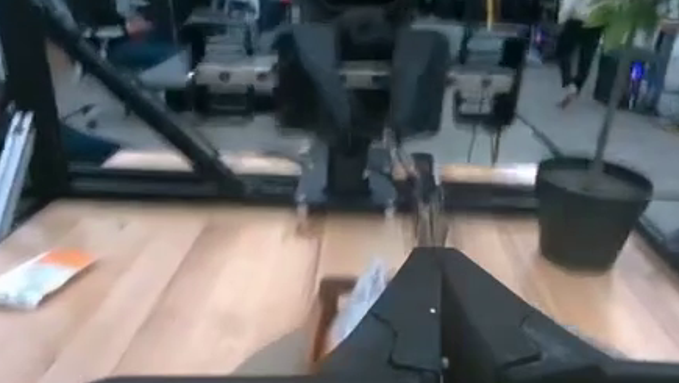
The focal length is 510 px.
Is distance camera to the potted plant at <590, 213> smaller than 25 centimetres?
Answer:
no
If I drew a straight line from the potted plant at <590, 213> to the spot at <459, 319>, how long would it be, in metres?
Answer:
approx 0.461 metres
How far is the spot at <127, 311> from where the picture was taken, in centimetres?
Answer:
I'd say 45.8 centimetres.
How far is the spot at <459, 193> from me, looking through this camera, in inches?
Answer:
It's about 26.0 inches away.
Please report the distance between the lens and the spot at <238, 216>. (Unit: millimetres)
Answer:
About 626 millimetres.
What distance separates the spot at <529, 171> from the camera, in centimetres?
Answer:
That's 75.0 centimetres.
